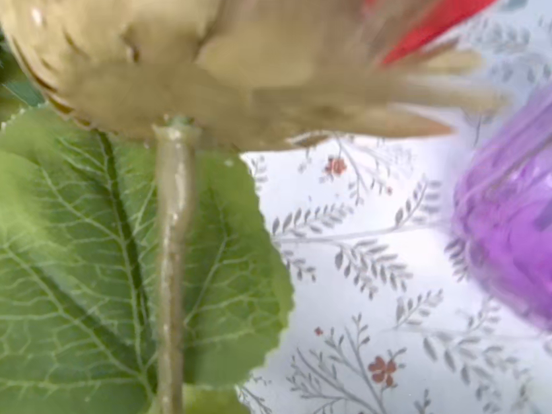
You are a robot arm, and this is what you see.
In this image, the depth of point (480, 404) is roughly 0.228 metres.
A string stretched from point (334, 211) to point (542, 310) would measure 0.102 metres.
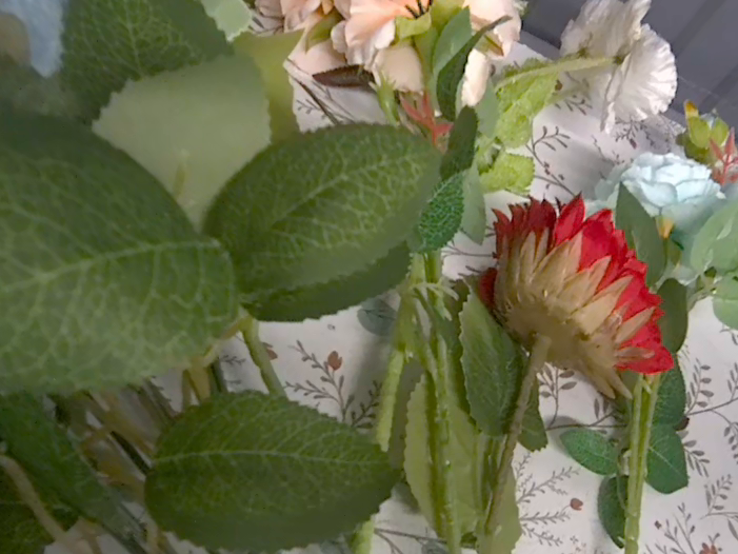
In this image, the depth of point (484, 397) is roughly 0.271 metres.
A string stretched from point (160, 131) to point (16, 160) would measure 0.041 metres.
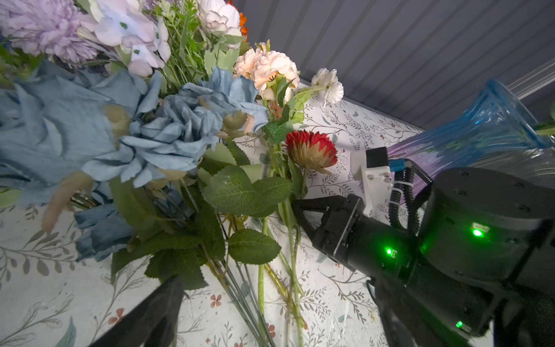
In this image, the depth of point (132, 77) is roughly 0.120 metres.
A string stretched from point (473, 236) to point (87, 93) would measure 0.236 metres.
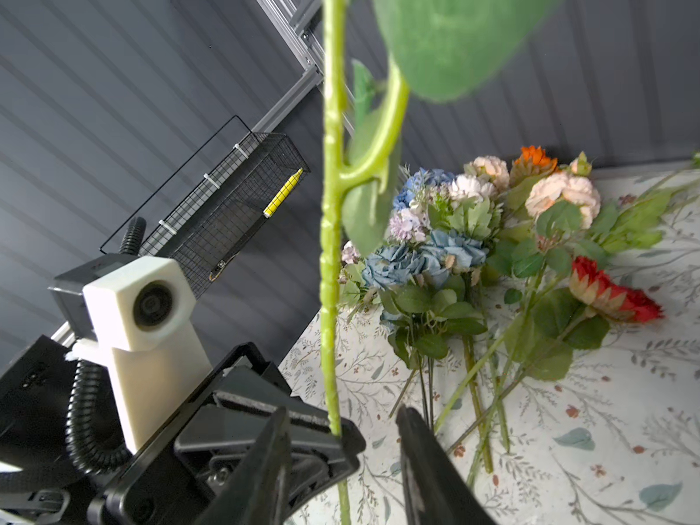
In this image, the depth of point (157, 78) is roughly 0.563 metres.
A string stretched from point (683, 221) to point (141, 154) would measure 0.848 metres.
